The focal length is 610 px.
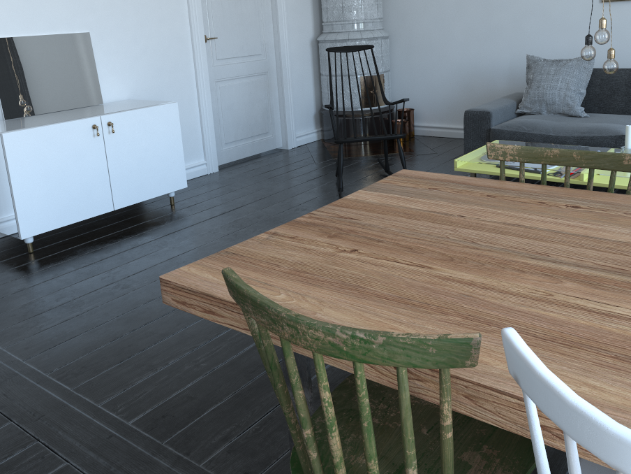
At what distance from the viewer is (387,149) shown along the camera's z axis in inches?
184

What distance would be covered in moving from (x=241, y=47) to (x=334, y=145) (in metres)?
1.34

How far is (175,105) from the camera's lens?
4178mm

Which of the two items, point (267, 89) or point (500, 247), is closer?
point (500, 247)

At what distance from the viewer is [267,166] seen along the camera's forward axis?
5.37 m

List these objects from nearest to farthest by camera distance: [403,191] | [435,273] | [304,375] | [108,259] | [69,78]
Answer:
[435,273]
[304,375]
[403,191]
[108,259]
[69,78]

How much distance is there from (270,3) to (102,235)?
2.87 metres

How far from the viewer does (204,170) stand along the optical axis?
205 inches

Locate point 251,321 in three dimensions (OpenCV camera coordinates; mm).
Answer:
(-108, 140, 1068)

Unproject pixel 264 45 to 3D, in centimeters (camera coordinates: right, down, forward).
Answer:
(-48, -178, 558)

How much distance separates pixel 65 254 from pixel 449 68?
3.90 metres

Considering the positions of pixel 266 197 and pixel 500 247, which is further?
pixel 266 197

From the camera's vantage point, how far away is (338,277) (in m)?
1.28

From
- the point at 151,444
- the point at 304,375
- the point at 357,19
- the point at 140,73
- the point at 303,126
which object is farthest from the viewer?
the point at 303,126

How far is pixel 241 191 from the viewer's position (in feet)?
15.3

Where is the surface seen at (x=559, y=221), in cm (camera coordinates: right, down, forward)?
(59, -4, 150)

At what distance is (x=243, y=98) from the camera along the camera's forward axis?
550cm

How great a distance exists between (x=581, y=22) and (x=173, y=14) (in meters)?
3.35

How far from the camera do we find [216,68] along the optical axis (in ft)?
17.0

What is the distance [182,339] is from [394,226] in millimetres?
1340

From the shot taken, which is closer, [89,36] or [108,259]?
[108,259]

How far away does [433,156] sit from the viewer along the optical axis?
532cm

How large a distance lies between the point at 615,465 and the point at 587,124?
4.07 m
